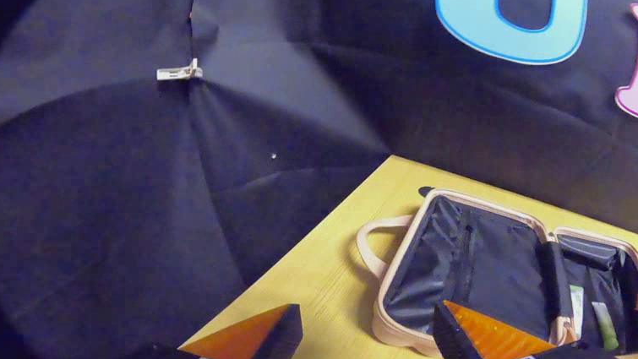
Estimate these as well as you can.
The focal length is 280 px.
Prompt: The suitcase @ column 419, row 335 and pixel column 192, row 89: which one is nearer to the camera?
Response: The suitcase @ column 419, row 335

Prompt: At what distance from the camera does pixel column 384, row 192 appear?
Response: 54.3 cm

Prompt: the depth at pixel column 433, row 347?
Response: 22.2 cm

Prompt: How far back from the lens is pixel column 427, row 132?
Response: 55.9 cm

